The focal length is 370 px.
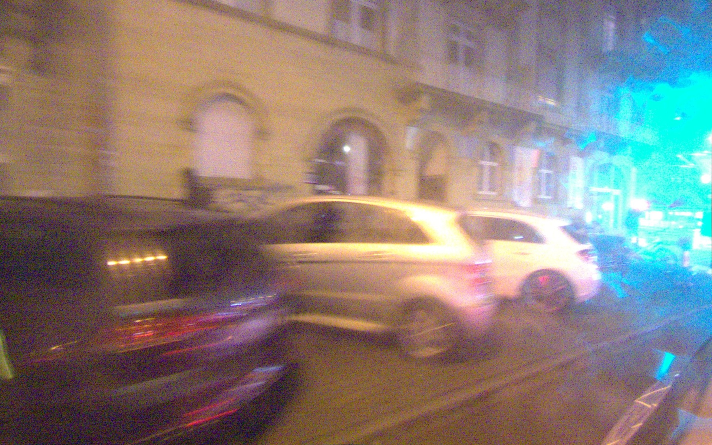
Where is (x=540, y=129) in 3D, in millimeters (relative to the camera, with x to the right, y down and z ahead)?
(7318, -3323, 14267)

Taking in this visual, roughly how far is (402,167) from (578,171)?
9.74 m

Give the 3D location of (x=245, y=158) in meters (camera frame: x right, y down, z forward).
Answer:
(-2.53, -1.36, 8.77)

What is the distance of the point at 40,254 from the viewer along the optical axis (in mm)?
2077

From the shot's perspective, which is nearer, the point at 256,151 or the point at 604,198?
the point at 256,151

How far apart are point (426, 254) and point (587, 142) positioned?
1613 cm

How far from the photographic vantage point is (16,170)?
21.3ft

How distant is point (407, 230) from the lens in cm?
376

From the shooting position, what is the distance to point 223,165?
28.0 feet

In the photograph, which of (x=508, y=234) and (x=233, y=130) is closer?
(x=508, y=234)

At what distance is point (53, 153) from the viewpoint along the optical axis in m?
6.77

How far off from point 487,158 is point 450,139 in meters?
2.19

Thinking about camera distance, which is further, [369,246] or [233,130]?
[233,130]

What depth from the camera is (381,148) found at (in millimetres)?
10864

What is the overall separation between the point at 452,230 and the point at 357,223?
0.98m

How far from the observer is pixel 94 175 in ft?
23.0

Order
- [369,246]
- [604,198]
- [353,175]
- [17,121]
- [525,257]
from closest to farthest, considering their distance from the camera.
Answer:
[369,246], [525,257], [17,121], [353,175], [604,198]

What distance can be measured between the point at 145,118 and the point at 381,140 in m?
6.08

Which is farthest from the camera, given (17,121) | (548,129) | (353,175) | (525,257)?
(548,129)

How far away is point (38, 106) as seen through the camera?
663 cm

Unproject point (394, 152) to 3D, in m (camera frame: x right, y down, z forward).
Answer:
(1.27, -1.87, 10.88)

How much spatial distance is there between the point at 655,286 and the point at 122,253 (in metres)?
9.04

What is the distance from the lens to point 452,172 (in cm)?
1212
